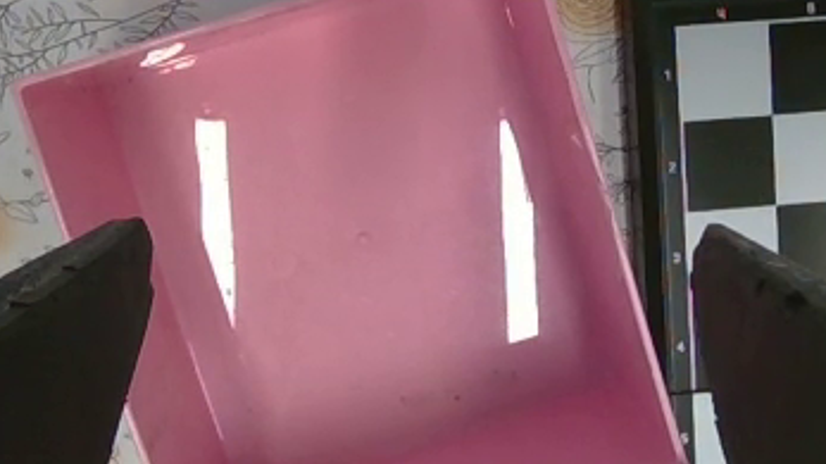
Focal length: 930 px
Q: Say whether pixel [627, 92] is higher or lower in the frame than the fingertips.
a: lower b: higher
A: b: higher
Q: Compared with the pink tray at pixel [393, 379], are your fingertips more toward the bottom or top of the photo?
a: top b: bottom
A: a: top
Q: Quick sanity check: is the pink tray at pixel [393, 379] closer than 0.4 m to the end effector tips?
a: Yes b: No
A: a: Yes
